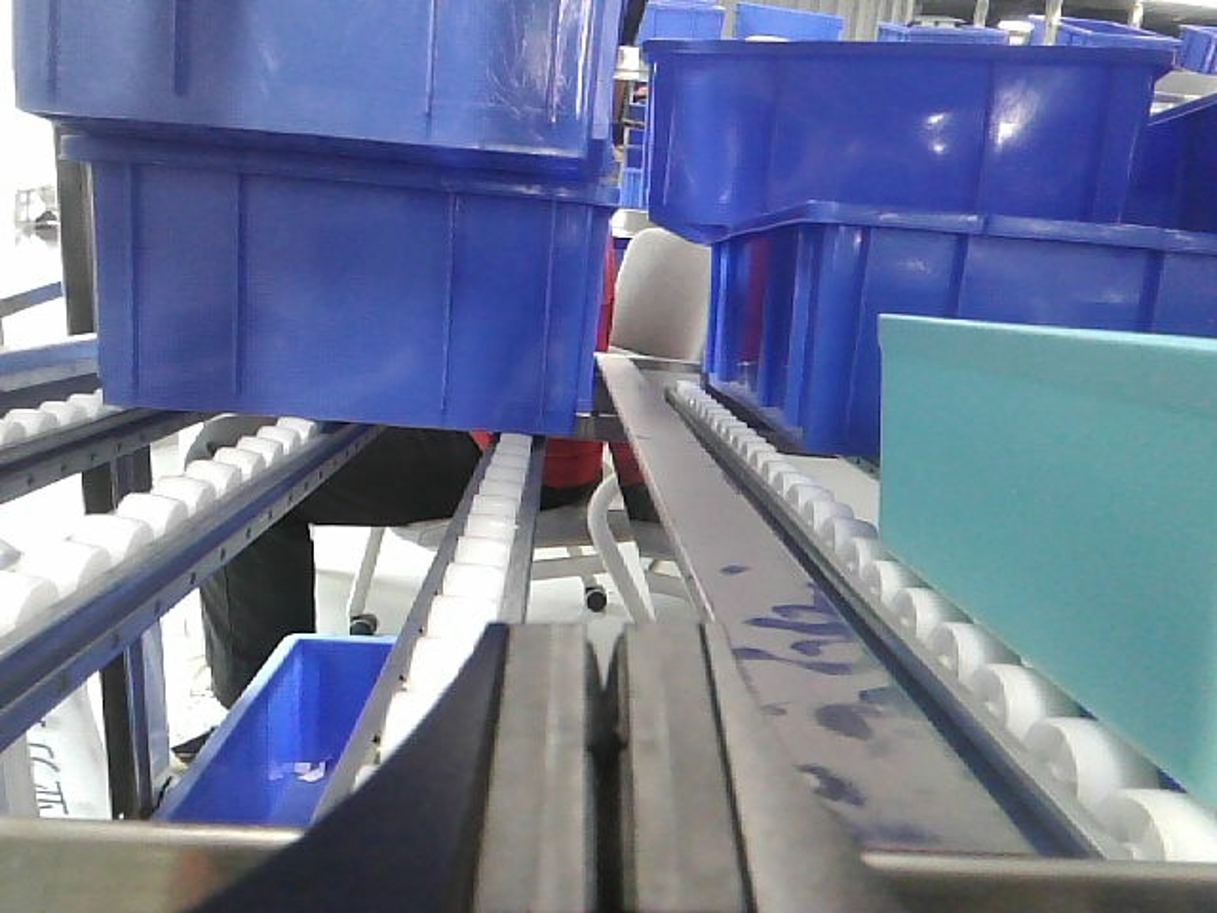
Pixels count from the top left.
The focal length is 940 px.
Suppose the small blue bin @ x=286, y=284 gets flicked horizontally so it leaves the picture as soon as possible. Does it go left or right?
left
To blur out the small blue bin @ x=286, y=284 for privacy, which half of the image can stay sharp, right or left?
right
